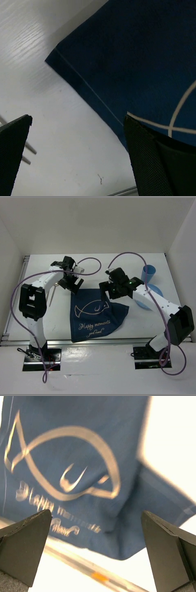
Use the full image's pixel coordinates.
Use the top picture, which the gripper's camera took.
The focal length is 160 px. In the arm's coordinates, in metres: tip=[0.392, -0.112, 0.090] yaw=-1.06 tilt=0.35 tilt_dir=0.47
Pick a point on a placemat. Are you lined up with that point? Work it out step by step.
Placemat: pixel (147, 53)
Spot straight below the gripper: (77, 84)
Error right in the image: about 0.080 m
Error up in the image: about 0.045 m
Image right, in the arm's axes = (cos(yaw), sin(yaw)) = (cos(-1.06), sin(-1.06)) = (0.489, -0.872)
Image up, in the arm's axes = (-sin(yaw), cos(yaw)) = (0.872, 0.489)
Move = error right * image right + error up * image up = 0.080 * (0.489, -0.872) + 0.045 * (0.872, 0.489) = (0.078, -0.048) m
Goal = tip + move = (0.392, -0.112) + (0.078, -0.048) = (0.470, -0.160) m
Distance to move = sqrt(0.078^2 + (-0.048)^2) = 0.092 m
Lined up (within 0.02 m)? 0.092 >= 0.02, so no
